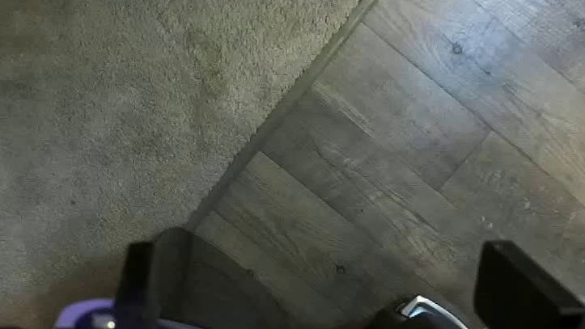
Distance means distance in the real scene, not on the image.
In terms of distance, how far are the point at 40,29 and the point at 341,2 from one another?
1.859ft

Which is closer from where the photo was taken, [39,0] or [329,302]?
[39,0]

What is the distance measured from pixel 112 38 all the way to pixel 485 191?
30.56 inches

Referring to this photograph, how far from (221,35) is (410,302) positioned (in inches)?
25.08

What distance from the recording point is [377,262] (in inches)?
48.04

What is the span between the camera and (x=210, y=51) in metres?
1.128

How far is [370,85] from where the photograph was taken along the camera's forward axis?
3.851ft

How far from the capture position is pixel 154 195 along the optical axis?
115.4cm

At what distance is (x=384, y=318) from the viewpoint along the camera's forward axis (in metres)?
1.191

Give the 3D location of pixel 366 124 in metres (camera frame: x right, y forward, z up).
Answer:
(0.138, 1.183, 0.075)

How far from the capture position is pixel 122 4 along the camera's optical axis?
1.102 metres

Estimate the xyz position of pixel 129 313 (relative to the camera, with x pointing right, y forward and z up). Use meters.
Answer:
(-0.033, 0.115, -0.030)

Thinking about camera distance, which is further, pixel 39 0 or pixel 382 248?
pixel 382 248

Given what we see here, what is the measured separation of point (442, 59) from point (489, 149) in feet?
0.639

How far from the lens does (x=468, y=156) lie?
120.6 cm

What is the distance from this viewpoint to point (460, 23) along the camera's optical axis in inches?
46.15

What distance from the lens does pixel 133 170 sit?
1.144m

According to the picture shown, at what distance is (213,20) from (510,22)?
547 millimetres

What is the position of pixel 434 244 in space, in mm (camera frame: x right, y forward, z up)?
(278, 1224, -162)

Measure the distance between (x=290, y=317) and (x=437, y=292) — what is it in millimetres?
299
